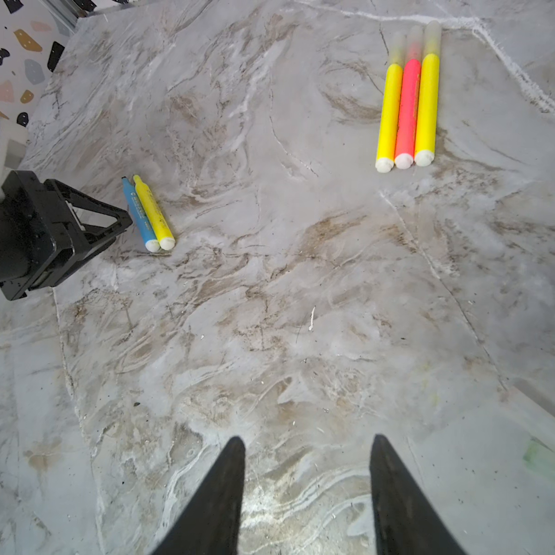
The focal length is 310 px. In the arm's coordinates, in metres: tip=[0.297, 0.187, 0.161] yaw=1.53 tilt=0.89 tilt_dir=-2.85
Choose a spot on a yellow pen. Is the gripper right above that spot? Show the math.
Yellow pen: at (158, 222)
Going straight down, the gripper lands at: (380, 421)
Offset right in the picture: about -0.221 m
Offset up in the picture: about 0.185 m
Picture right, in the arm's axes = (cos(yaw), sin(yaw)) = (cos(1.53), sin(1.53)) = (0.041, 0.999)
Picture up, in the arm's axes = (-sin(yaw), cos(yaw)) = (-0.999, 0.041)
Move = offset right * picture right + offset up * picture up = -0.221 * (0.041, 0.999) + 0.185 * (-0.999, 0.041) = (-0.194, -0.213) m
Goal = tip + move = (0.297, 0.187) + (-0.194, -0.213) = (0.103, -0.026) m
Length of the move = sqrt((-0.194)^2 + (-0.213)^2) = 0.288 m
Lined up (within 0.02 m)? 0.288 >= 0.02, so no
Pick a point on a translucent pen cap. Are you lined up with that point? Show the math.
Translucent pen cap: at (432, 29)
Going straight down, the gripper lands at: (380, 421)
Offset right in the picture: about 0.079 m
Offset up in the picture: about 0.313 m
Picture right, in the arm's axes = (cos(yaw), sin(yaw)) = (cos(1.53), sin(1.53)) = (0.041, 0.999)
Picture up, in the arm's axes = (-sin(yaw), cos(yaw)) = (-0.999, 0.041)
Move = offset right * picture right + offset up * picture up = 0.079 * (0.041, 0.999) + 0.313 * (-0.999, 0.041) = (-0.309, 0.092) m
Goal = tip + move = (0.297, 0.187) + (-0.309, 0.092) = (-0.012, 0.279) m
Length of the move = sqrt((-0.309)^2 + 0.092^2) = 0.322 m
Lined up (within 0.02 m)? 0.322 >= 0.02, so no
